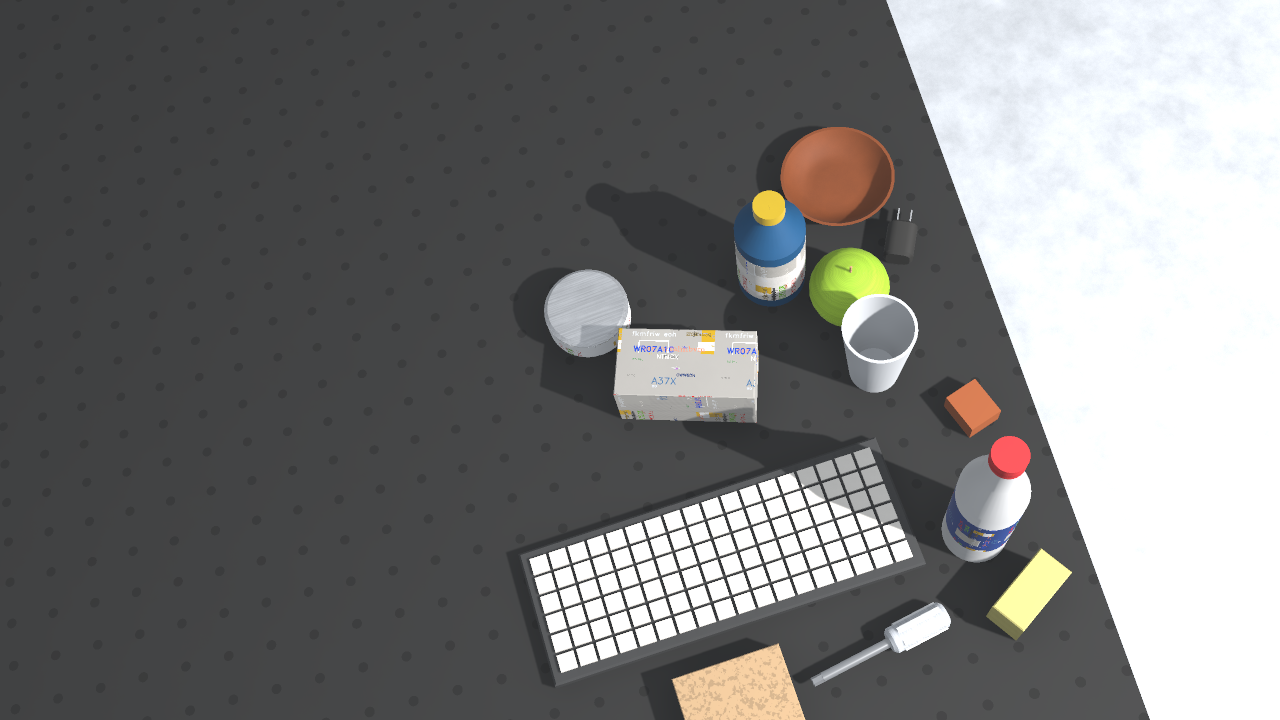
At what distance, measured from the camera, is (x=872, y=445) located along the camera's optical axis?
1.289 metres

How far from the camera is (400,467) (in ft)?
4.418

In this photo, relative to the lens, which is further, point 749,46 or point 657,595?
point 749,46

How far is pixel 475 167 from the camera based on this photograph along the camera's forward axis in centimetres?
146.7

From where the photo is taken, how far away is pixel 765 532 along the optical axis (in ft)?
4.152

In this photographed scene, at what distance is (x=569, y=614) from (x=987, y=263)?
1130 millimetres

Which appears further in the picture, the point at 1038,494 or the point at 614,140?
the point at 614,140

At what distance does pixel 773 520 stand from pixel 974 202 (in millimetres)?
1066

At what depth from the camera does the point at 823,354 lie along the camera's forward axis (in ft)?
4.408

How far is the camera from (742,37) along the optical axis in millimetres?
1492

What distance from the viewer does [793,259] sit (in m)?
1.286

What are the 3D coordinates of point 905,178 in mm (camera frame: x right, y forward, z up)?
(275, 1406, 188)

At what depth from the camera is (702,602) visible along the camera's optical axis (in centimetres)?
124.7

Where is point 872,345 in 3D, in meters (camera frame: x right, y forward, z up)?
(0.228, 1.331, 0.014)

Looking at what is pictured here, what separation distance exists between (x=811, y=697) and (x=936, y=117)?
1.275 meters

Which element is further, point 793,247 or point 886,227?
point 886,227

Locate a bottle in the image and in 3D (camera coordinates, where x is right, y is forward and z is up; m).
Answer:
(988, 501), at (0.284, 1.106, -0.115)

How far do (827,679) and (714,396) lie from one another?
275 mm
